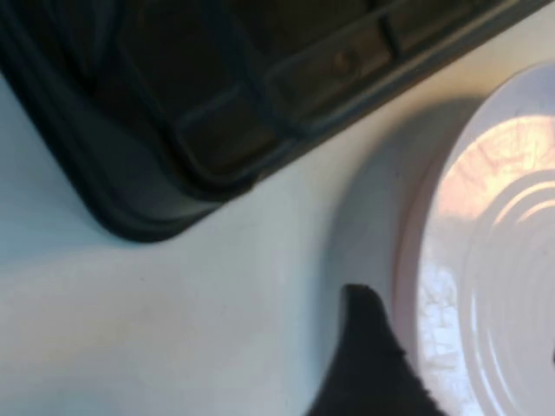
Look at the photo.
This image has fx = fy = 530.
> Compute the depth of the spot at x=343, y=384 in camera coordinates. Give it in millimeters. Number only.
76
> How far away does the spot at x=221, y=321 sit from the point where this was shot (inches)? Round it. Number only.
6
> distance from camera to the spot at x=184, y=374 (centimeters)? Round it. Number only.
15
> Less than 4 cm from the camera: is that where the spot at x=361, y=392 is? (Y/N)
N
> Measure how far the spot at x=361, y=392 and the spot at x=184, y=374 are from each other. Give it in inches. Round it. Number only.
3
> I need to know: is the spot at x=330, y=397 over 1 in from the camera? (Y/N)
Y
